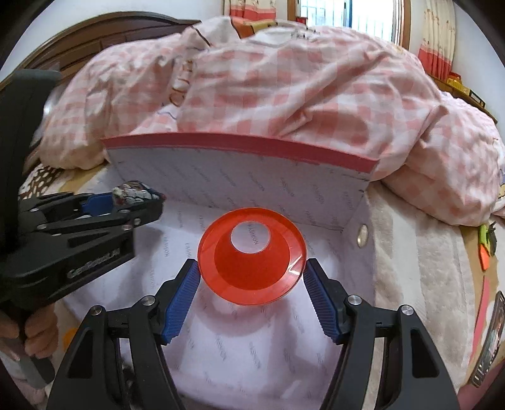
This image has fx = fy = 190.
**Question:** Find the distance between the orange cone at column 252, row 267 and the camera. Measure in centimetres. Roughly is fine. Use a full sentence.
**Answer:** The range from the camera to the orange cone at column 252, row 267 is 11 centimetres.

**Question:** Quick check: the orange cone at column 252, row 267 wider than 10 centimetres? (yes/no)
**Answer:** no

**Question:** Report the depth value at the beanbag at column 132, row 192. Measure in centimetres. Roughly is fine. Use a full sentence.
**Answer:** The distance from the camera to the beanbag at column 132, row 192 is 14 centimetres.

